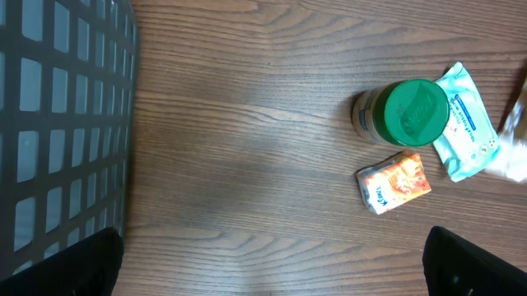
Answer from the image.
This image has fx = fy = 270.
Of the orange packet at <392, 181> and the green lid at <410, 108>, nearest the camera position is the green lid.
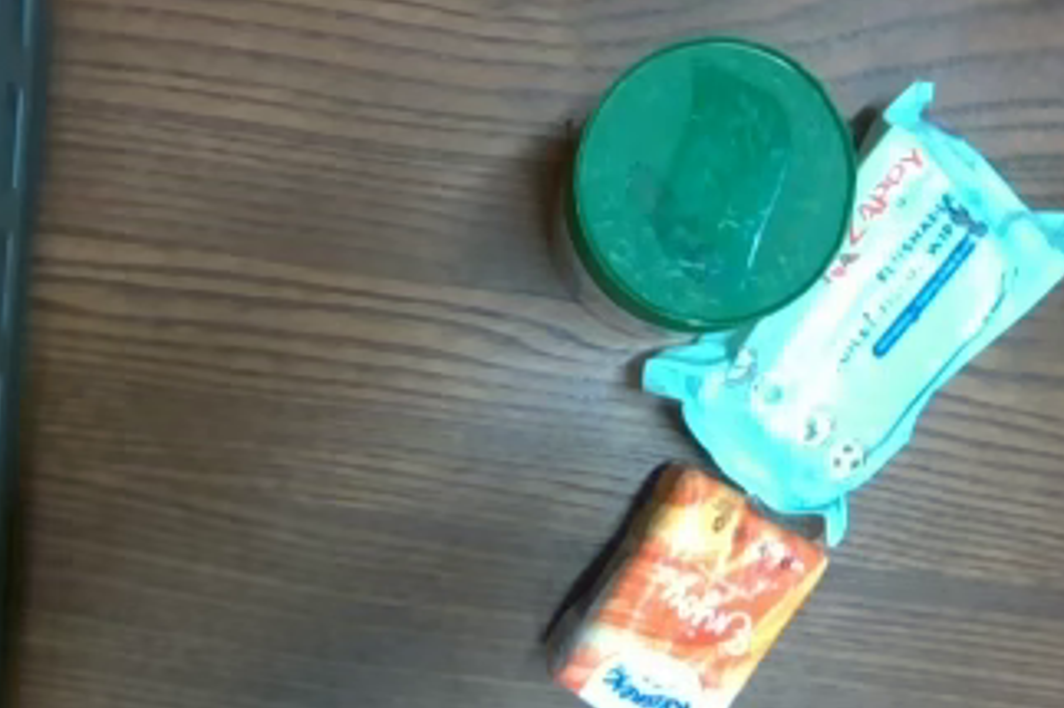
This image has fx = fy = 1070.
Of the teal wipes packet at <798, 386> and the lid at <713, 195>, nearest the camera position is the lid.
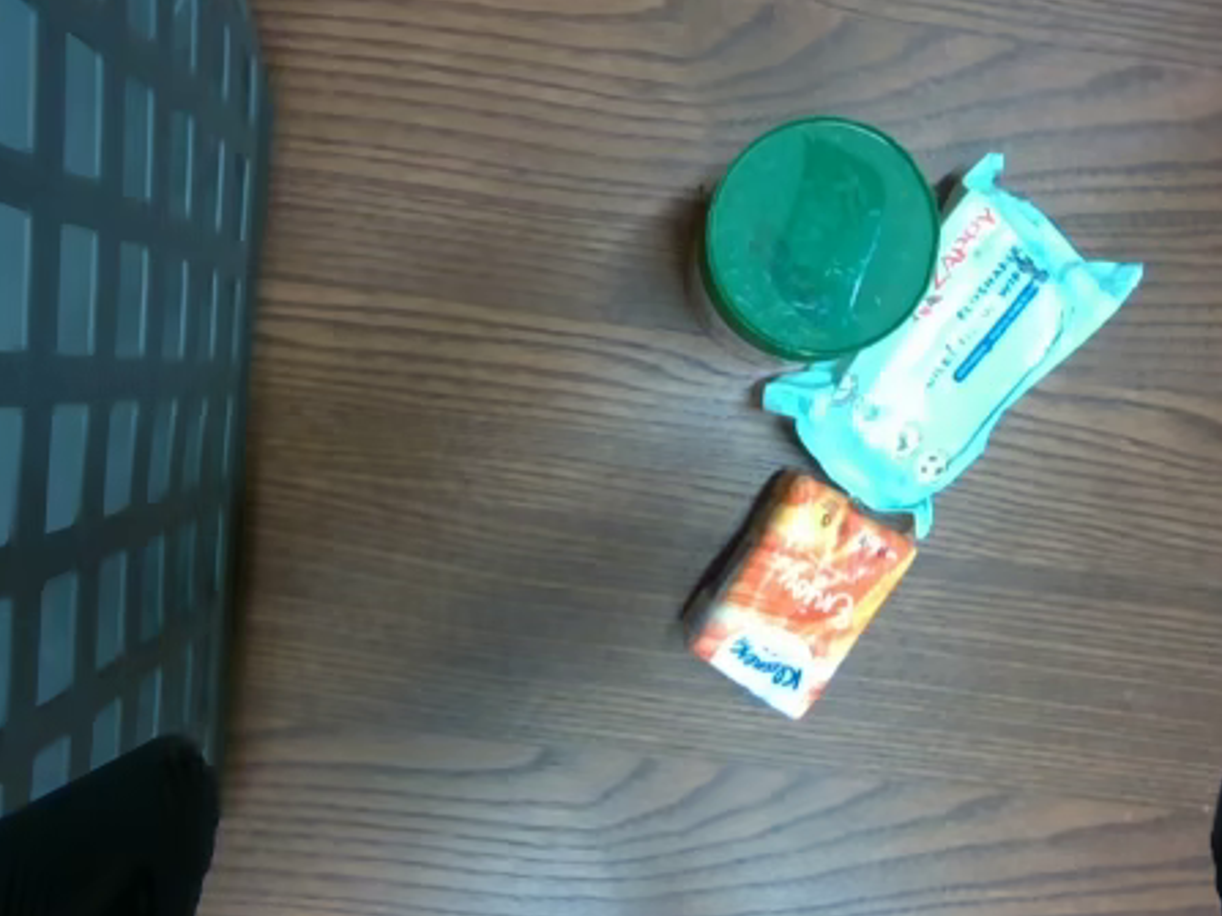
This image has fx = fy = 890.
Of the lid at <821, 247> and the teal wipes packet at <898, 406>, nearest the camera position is the lid.
